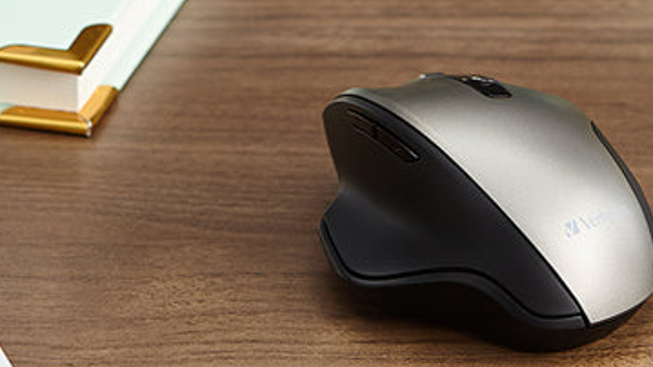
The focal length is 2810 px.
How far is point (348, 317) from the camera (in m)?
0.753
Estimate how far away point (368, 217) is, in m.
0.758
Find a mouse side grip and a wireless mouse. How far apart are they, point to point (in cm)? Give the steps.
Mouse side grip: pixel (428, 226), depth: about 73.8 cm
Wireless mouse: pixel (486, 209), depth: about 72.7 cm
Difference across the image: about 1.6 cm
Depth difference = 73.8 - 72.7 = 1.1 cm
Straight-line distance = sqrt(difference across the image^2 + depth difference^2) = sqrt(1.6^2 + 1.1^2) = 1.9 cm
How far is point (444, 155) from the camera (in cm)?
73.3
